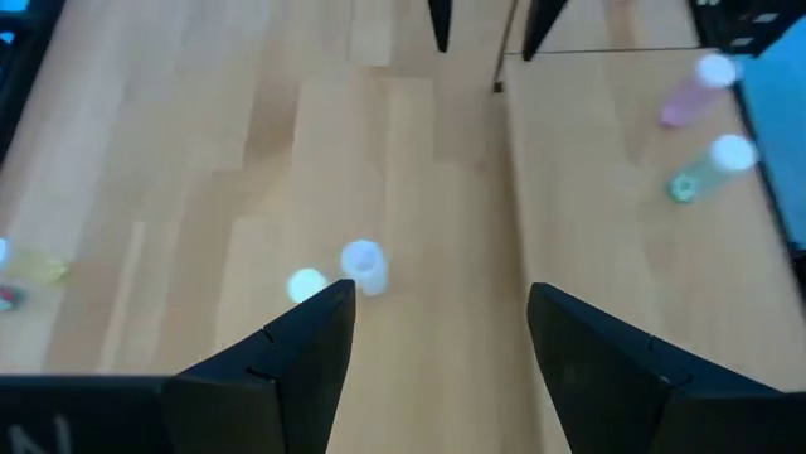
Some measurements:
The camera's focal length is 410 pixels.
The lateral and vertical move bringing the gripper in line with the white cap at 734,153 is 20.7 cm to the right and 1.2 cm up.
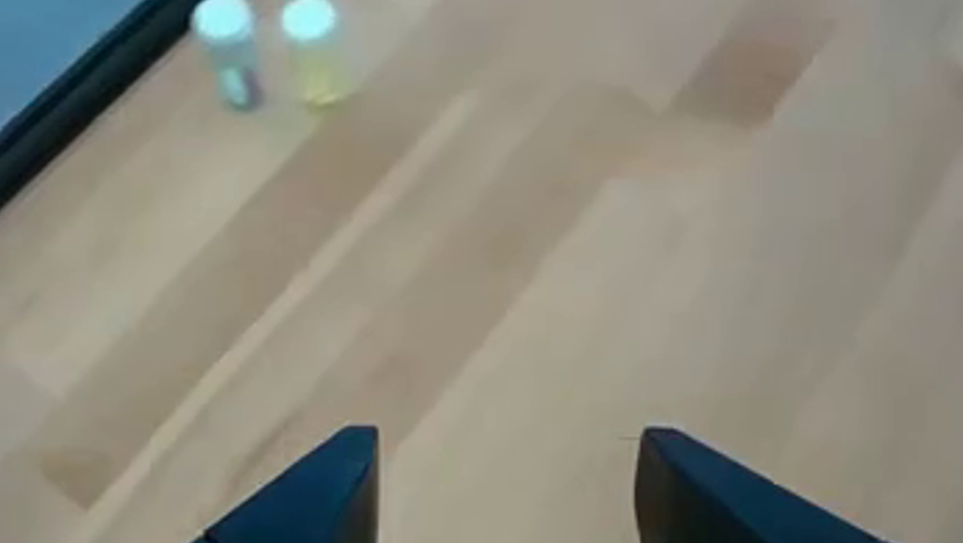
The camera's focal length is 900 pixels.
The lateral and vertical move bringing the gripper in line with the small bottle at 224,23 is 10.8 cm to the left and 4.4 cm up.
